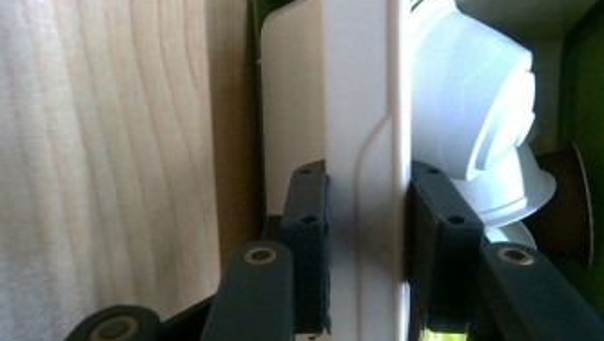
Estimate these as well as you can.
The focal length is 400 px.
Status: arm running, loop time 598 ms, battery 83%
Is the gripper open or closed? Closed around a white object
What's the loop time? 598 ms
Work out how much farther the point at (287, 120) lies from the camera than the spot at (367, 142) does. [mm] 35 millimetres
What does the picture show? A dark gripper holds a pale, flat-sided object over a green container with white and brown cup-shaped items, beside a light wooden surface.
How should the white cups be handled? Gently, without squeezing hard
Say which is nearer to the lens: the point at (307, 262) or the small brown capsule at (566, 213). The point at (307, 262)
